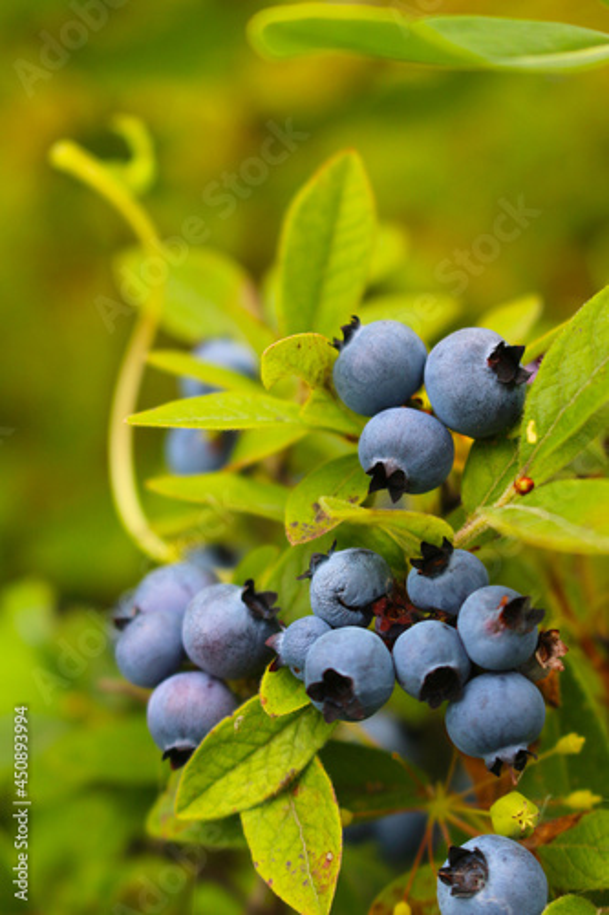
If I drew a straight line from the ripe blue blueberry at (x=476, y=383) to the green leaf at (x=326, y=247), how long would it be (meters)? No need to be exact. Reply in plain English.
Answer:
About 0.03 m, straight-line.
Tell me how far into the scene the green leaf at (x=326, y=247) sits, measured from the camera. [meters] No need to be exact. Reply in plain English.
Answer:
It's roughly 0.14 m from the lens.
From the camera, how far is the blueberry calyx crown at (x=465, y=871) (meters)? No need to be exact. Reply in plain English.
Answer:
That's 0.10 m.
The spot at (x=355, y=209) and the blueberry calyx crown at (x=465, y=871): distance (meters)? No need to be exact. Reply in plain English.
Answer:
Around 0.07 m.
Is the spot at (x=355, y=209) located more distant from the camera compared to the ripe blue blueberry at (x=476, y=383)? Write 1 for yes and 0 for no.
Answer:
1
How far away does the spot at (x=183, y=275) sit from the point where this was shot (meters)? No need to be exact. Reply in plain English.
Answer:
0.18 m from the camera.
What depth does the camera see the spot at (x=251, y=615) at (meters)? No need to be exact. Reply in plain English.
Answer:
The spot at (x=251, y=615) sits about 0.12 m away.
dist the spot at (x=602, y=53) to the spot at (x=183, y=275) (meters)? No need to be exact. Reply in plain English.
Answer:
It's about 0.08 m.
